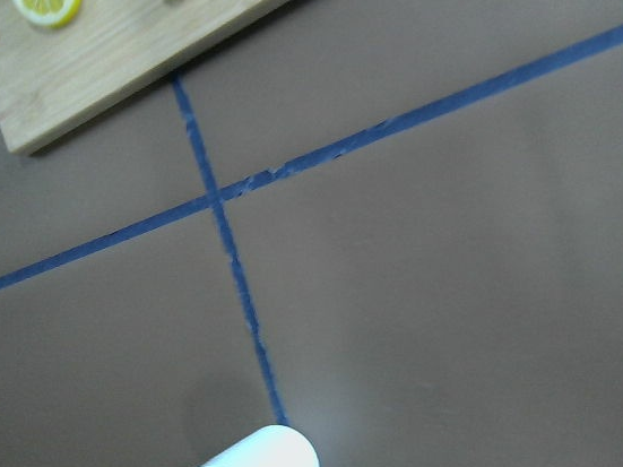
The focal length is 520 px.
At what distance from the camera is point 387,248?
1.114 ft

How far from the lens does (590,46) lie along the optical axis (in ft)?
0.96

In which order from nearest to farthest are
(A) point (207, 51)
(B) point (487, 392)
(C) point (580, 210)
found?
(C) point (580, 210) < (B) point (487, 392) < (A) point (207, 51)

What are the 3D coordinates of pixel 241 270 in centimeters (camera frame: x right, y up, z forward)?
(-5.0, -2.7, 37.6)

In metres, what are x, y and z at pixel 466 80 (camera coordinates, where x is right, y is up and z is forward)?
(0.093, 0.092, 0.315)

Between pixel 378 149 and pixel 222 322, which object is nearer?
pixel 378 149

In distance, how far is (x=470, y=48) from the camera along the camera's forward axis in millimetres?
313

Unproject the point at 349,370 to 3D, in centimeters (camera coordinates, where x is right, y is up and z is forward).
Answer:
(2.6, -9.3, 35.5)

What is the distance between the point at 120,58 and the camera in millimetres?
377

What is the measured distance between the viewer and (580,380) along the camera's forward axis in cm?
30.8

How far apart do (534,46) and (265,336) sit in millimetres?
254

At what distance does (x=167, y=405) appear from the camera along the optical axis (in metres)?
0.41

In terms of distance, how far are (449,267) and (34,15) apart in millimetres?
349

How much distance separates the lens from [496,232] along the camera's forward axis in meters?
0.32

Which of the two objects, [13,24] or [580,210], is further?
[13,24]

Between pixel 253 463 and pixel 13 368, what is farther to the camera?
pixel 13 368

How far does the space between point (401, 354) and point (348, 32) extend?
0.695 feet

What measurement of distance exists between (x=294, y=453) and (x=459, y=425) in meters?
0.11

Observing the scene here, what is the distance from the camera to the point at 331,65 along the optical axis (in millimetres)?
342

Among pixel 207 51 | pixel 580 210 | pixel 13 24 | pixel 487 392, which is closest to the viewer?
pixel 580 210

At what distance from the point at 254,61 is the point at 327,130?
7.1cm

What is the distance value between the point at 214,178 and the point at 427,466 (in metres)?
0.24

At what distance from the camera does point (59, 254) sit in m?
0.43
